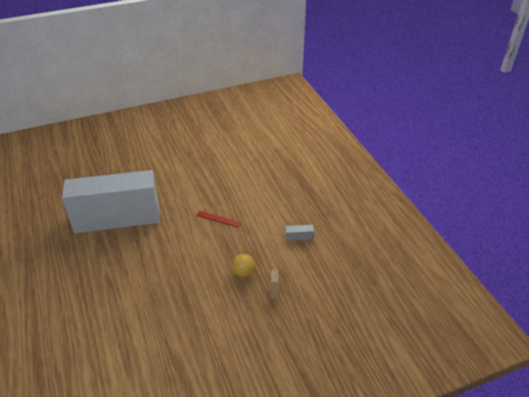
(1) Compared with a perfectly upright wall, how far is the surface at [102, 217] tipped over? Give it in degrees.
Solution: 0
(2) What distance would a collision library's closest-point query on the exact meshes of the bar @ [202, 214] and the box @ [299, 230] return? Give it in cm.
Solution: 10
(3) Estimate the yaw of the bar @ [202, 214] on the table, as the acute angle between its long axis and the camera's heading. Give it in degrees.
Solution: 69
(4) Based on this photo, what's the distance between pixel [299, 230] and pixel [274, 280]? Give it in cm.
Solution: 17
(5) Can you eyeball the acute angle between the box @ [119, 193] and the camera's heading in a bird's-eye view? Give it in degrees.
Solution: 80
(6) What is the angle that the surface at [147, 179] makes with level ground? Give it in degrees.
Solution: 0
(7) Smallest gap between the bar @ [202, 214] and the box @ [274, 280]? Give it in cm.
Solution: 18
